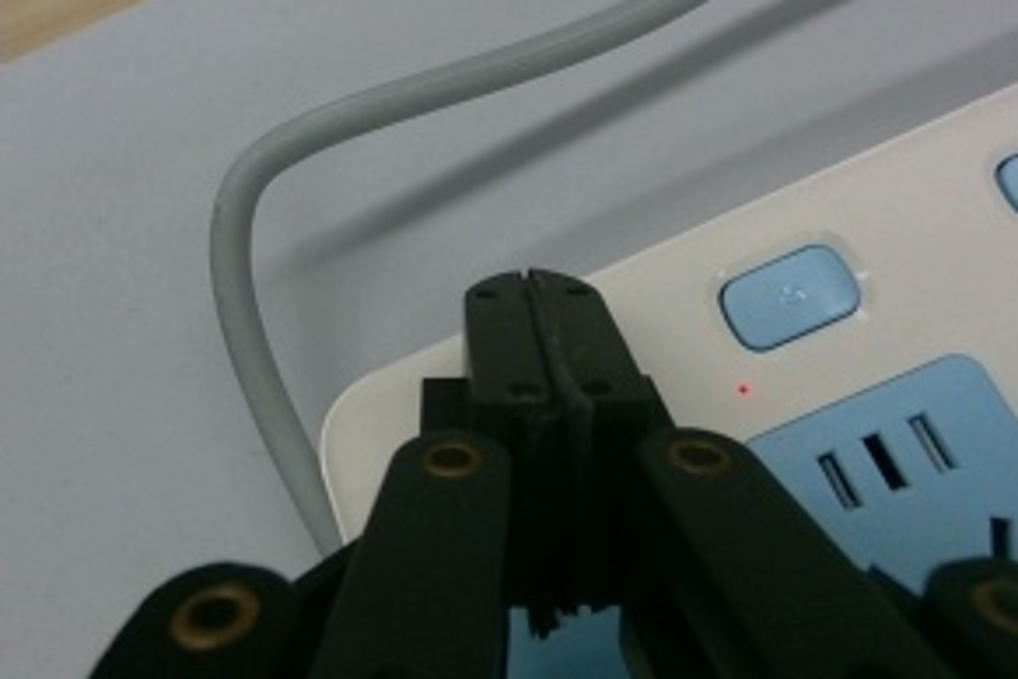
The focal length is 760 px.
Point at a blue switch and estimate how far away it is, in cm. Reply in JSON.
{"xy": [792, 295], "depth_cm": 10.8}
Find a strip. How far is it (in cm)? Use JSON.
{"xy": [949, 337], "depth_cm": 10.1}
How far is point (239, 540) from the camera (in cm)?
14.6
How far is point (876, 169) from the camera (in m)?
0.110
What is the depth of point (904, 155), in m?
0.110
